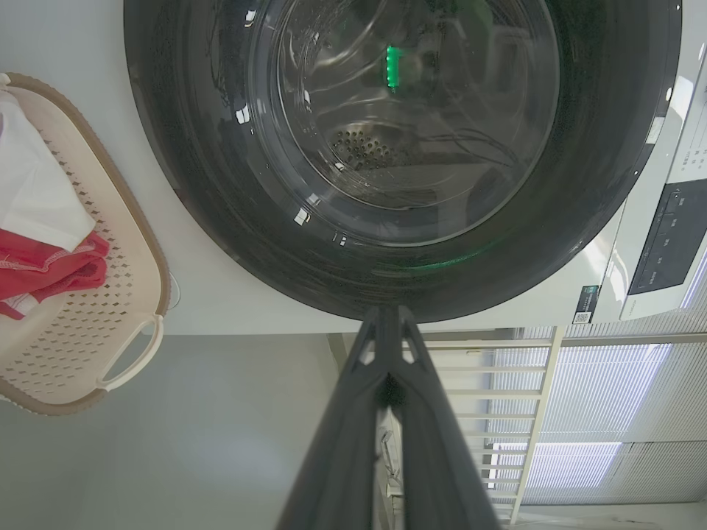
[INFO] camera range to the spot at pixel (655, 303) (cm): 55.2
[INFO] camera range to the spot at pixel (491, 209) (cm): 42.8
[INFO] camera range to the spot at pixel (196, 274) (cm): 50.6
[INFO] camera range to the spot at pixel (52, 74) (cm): 43.7
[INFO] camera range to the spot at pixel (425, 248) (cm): 46.7
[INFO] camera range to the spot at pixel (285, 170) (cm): 44.5
